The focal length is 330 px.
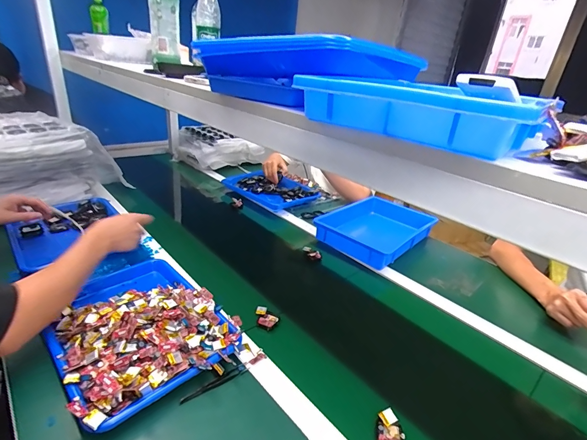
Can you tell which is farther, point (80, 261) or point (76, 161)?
point (76, 161)

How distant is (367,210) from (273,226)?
1.088ft

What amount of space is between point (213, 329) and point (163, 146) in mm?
1793

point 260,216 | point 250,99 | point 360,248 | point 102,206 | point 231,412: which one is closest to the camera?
point 250,99

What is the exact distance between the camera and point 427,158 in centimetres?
29.2

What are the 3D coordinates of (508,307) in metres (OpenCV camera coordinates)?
(0.623, 0.254, 0.961)

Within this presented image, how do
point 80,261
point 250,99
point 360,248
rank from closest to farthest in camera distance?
point 250,99 → point 80,261 → point 360,248

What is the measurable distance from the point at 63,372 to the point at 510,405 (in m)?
1.13

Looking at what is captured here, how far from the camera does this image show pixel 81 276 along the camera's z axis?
0.59 meters

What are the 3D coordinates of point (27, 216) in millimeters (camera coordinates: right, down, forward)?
(-616, -8, 770)

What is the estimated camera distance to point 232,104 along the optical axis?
486mm

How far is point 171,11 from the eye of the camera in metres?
0.70

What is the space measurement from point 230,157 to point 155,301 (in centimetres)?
93.8

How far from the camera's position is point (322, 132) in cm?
36.4

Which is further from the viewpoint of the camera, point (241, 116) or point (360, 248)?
point (360, 248)

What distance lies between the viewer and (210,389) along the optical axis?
51.5 centimetres

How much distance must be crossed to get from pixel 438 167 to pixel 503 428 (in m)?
1.05

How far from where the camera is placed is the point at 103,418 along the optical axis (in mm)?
428

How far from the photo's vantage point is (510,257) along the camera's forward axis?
0.90m

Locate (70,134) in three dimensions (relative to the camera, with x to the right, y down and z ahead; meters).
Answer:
(-0.638, -0.245, 0.950)

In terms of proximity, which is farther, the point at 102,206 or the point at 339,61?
the point at 102,206

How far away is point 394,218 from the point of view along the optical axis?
116.9 cm
